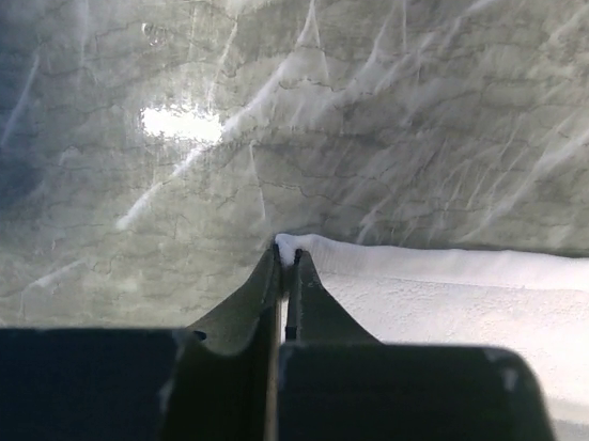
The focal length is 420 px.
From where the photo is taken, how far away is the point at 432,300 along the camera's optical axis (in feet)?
0.534

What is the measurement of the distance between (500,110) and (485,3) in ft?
0.102

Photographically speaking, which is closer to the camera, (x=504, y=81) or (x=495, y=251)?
(x=504, y=81)

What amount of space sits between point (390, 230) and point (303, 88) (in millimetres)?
59

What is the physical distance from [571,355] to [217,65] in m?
0.186

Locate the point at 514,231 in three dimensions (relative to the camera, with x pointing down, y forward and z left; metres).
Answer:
(0.004, 0.147, -0.079)

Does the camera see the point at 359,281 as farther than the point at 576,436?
No

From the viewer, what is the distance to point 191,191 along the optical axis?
138 millimetres

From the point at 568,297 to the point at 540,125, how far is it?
7.7 cm

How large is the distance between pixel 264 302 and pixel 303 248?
55mm

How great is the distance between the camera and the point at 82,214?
143 mm

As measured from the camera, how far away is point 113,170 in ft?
0.438

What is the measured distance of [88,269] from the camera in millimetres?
156

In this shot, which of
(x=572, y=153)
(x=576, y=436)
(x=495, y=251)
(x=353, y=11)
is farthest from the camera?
(x=576, y=436)

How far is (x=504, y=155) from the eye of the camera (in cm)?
13.0

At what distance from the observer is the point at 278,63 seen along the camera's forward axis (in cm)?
11.5

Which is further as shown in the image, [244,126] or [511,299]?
[511,299]

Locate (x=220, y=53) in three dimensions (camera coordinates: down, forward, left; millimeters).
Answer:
(-46, 114, 20)

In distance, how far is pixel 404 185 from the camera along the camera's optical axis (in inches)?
5.37

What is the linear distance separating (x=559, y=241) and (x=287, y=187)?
0.334 feet

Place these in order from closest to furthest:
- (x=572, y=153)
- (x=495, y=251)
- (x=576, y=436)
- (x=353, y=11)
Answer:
1. (x=353, y=11)
2. (x=572, y=153)
3. (x=495, y=251)
4. (x=576, y=436)

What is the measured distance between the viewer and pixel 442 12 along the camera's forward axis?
10.8 cm

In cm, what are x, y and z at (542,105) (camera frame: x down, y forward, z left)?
(-3.5, 12.2, -7.5)
